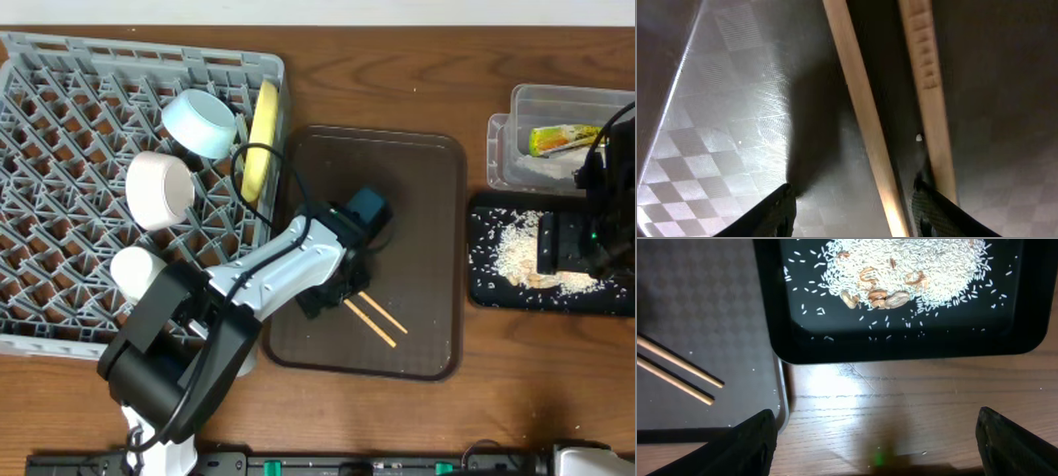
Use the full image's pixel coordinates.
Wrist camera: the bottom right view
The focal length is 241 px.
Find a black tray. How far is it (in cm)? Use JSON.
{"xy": [1037, 320], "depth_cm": 24.1}
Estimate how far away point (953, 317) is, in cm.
26.7
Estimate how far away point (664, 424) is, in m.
0.304
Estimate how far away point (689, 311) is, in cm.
26.2
